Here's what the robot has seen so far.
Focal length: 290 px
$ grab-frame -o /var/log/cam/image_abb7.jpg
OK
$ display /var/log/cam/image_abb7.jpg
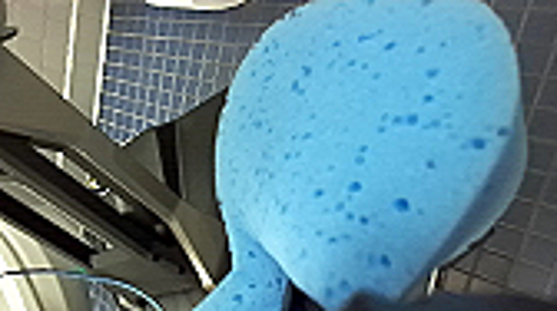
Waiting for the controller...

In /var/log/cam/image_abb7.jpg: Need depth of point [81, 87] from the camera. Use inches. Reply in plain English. About 37.0 in from the camera.
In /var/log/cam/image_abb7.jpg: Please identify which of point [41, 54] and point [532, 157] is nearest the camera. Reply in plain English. Point [532, 157], by the look of it.
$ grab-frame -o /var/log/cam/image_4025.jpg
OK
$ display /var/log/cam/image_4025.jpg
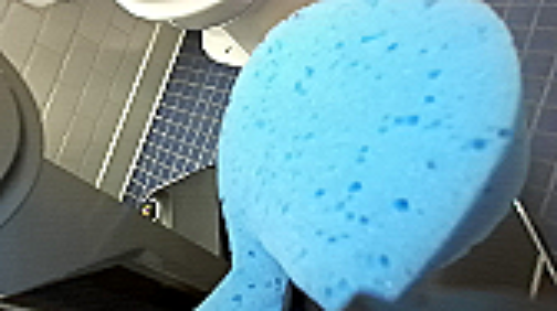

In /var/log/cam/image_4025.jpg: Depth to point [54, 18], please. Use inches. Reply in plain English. Approximately 30.3 in.
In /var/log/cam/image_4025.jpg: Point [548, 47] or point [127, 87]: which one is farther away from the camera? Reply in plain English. Point [127, 87], by depth.
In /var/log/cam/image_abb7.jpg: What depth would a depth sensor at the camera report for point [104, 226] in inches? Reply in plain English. Its depth is about 11.0 in.
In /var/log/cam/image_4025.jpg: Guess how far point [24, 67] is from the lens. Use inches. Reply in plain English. 29.4 in.
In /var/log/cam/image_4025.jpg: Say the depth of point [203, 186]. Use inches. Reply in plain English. The depth is 23.1 in.
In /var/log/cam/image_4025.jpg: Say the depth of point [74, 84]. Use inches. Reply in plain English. Its depth is about 33.3 in.
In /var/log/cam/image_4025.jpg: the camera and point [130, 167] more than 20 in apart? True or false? true
